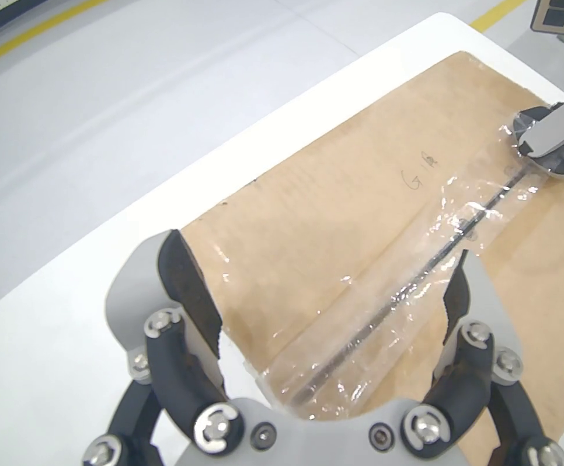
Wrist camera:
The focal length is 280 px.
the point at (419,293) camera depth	15 cm
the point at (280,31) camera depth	151 cm
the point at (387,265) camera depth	16 cm
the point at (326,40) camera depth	147 cm
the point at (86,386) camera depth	30 cm
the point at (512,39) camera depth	145 cm
